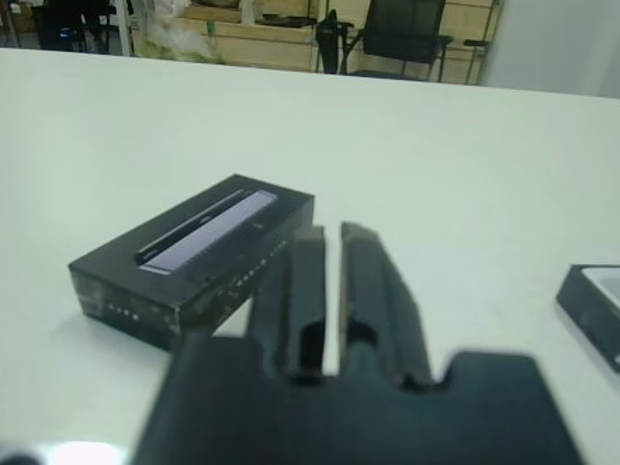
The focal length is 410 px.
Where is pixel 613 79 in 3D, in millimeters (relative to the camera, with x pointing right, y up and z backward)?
(1860, 939, -2532)

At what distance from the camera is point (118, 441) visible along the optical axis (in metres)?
0.130

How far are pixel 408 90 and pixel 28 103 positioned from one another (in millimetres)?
468

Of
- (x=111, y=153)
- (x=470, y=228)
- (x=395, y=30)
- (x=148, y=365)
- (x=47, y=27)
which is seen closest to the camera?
(x=148, y=365)

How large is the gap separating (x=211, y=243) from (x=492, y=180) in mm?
253

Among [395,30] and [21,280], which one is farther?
[395,30]

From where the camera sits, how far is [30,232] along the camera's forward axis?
0.234 meters

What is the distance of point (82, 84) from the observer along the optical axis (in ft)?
1.677

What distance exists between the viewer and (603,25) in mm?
2421

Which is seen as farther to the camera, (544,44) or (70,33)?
(70,33)

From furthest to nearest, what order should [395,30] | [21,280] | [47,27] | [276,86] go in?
[47,27], [395,30], [276,86], [21,280]

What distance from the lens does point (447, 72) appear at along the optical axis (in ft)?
9.074

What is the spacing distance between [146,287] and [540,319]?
17.9 centimetres

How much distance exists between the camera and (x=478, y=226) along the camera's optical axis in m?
0.270

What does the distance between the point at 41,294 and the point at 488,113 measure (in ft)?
1.715

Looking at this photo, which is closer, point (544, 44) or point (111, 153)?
point (111, 153)

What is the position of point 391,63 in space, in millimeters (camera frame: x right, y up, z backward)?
(497, 1021, -2596)

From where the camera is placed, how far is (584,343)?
0.590ft

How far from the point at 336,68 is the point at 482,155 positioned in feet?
7.499

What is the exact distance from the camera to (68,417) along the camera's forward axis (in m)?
0.137

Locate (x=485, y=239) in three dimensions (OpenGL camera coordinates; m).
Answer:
(0.111, -0.004, -0.257)

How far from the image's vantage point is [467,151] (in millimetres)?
400

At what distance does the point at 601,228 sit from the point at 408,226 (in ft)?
0.460
